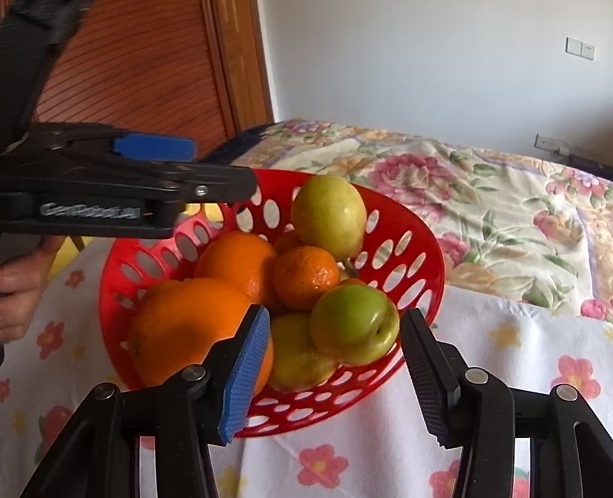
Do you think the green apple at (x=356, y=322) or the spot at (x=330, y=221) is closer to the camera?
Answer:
green apple at (x=356, y=322)
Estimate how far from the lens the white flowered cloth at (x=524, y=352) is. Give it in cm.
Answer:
21.0
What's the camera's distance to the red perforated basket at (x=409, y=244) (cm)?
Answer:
21.9
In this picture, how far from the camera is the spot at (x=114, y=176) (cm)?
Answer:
9.2
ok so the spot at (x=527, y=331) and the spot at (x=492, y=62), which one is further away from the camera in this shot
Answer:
spot at (x=492, y=62)
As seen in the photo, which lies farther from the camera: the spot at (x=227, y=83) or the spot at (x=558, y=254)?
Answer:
spot at (x=227, y=83)
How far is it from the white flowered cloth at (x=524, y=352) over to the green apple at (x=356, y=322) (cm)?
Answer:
16.8
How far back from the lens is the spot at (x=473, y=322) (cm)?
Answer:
24.7
